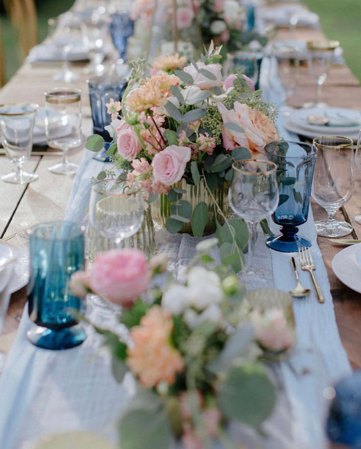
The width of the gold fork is 0.02 metres.
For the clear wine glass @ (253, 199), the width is 0.07 metres.
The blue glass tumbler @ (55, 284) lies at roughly 1.08 metres from the camera.
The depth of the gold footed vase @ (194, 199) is 1.32 metres.
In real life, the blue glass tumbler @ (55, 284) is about 0.16 metres long.
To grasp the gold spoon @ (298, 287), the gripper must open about 0.03 metres.
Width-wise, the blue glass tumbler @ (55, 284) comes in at 0.07 metres.
